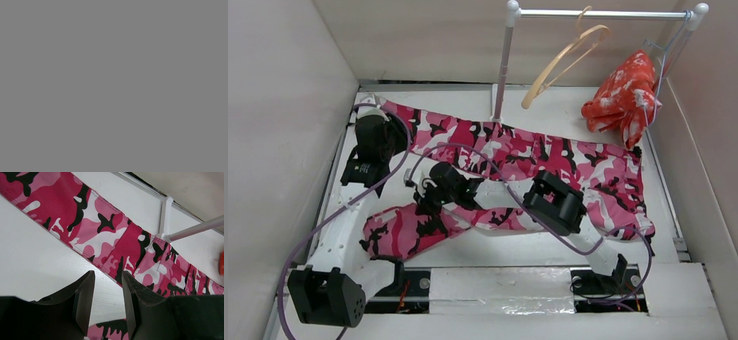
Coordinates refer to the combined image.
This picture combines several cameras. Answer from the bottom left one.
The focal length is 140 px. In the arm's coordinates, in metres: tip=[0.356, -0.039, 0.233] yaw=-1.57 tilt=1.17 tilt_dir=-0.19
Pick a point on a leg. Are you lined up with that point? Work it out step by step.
Leg: pixel (105, 231)
Going straight down, the gripper lands at: (74, 283)
Offset right in the picture ≈ 0.080 m
Offset up in the picture ≈ 0.155 m
Picture right, in the arm's axes = (cos(yaw), sin(yaw)) = (cos(-1.57), sin(-1.57)) = (0.001, -1.000)
Picture up, in the arm's axes = (-sin(yaw), cos(yaw)) = (1.000, 0.001)
Move = offset right · picture right + offset up · picture up = 0.080 · (0.001, -1.000) + 0.155 · (1.000, 0.001) = (0.155, -0.080) m
Target = tip + move = (0.356, -0.039) + (0.155, -0.080) = (0.511, -0.119) m
Length of the move = √(0.155² + (-0.080)²) = 0.174 m
Lined up (within 0.02 m)? 0.174 ≥ 0.02, so no
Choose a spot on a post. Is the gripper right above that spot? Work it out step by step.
Post: pixel (196, 229)
Going straight down, the gripper lands at: (74, 283)
Offset right in the picture ≈ 0.294 m
Offset up in the picture ≈ 0.143 m
Picture right, in the arm's axes = (cos(yaw), sin(yaw)) = (cos(-1.57), sin(-1.57)) = (0.001, -1.000)
Picture up, in the arm's axes = (-sin(yaw), cos(yaw)) = (1.000, 0.001)
Move = offset right · picture right + offset up · picture up = 0.294 · (0.001, -1.000) + 0.143 · (1.000, 0.001) = (0.143, -0.294) m
Target = tip + move = (0.356, -0.039) + (0.143, -0.294) = (0.499, -0.333) m
Length of the move = √(0.143² + (-0.294)²) = 0.327 m
Lined up (within 0.02 m)? 0.327 ≥ 0.02, so no
